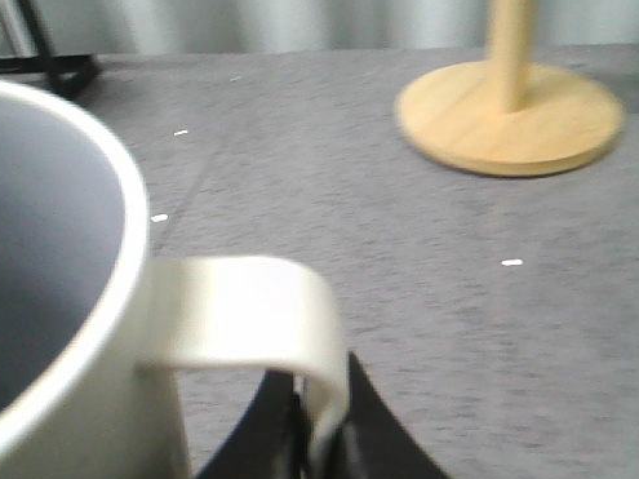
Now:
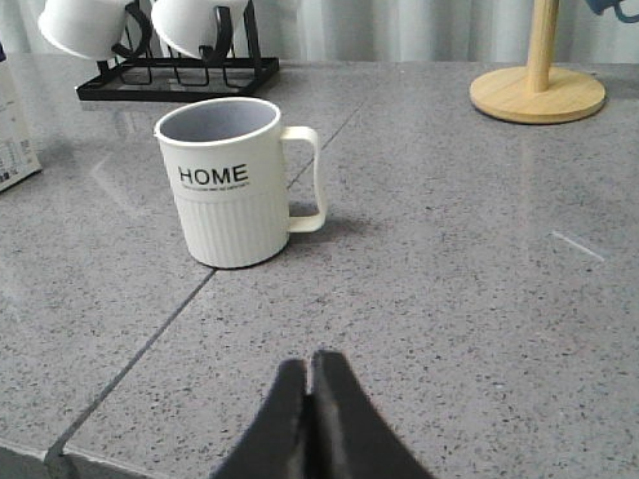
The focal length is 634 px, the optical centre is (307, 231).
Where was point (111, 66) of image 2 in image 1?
out of view
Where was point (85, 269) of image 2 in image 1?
out of view
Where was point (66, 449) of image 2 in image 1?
out of view
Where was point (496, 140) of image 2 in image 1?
[459, 217]
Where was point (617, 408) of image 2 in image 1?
out of view
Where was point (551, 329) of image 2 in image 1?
out of view
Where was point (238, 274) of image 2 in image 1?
out of view
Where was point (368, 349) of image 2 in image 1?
out of view
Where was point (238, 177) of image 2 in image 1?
out of view
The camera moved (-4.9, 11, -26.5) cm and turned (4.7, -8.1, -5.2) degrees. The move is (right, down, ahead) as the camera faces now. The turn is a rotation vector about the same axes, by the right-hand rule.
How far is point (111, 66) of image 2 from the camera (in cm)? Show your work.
Same point in image 1: out of view, so can't triangulate
Depth ~ 83.3 cm
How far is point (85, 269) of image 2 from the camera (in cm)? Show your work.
Same point in image 1: out of view, so can't triangulate
Depth ~ 45.5 cm
